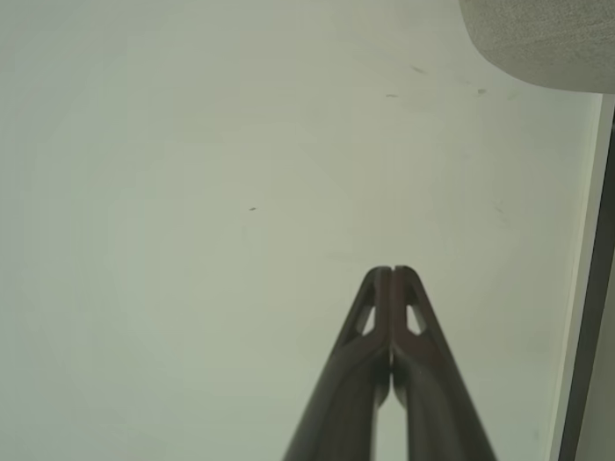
How distant is pixel <317, 306> from pixel <70, 51>?
A. 47.3cm B. 21.6cm
-> A
Out of pixel <70, 51> and pixel <109, 415>, which one is the farther away?
A. pixel <109, 415> B. pixel <70, 51>
-> A
If you stretched a string from pixel <109, 415> straight to pixel <474, 279>, how long would it be?
A. 69.9cm B. 40.8cm C. 23.8cm D. 13.9cm
-> A
